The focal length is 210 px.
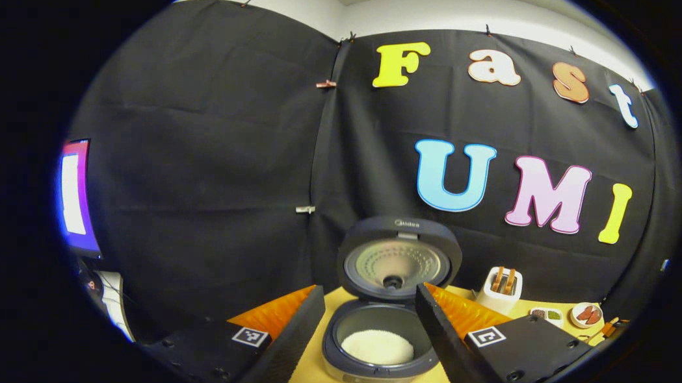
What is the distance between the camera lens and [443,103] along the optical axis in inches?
28.67

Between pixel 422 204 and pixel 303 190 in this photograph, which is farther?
pixel 303 190

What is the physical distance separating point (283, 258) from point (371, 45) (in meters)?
1.44

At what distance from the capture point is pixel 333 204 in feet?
3.41

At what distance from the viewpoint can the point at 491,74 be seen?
1.834ft

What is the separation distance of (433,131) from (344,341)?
2.864ft

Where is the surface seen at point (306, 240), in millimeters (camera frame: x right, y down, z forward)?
(-189, 295, 1075)

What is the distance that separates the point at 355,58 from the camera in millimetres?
1019

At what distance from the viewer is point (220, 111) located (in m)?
0.64

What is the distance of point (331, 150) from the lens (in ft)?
3.47

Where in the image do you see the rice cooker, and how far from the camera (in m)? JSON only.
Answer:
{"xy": [383, 335], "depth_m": 0.378}

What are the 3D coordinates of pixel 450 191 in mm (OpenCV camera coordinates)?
(418, 1, 721)

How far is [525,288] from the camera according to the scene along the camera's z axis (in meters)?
0.49

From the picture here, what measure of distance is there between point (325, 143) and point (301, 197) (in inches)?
13.34

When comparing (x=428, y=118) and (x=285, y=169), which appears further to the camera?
(x=285, y=169)

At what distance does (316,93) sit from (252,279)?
3.588 ft

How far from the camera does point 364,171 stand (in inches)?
37.07

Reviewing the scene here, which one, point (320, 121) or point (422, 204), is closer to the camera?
point (422, 204)
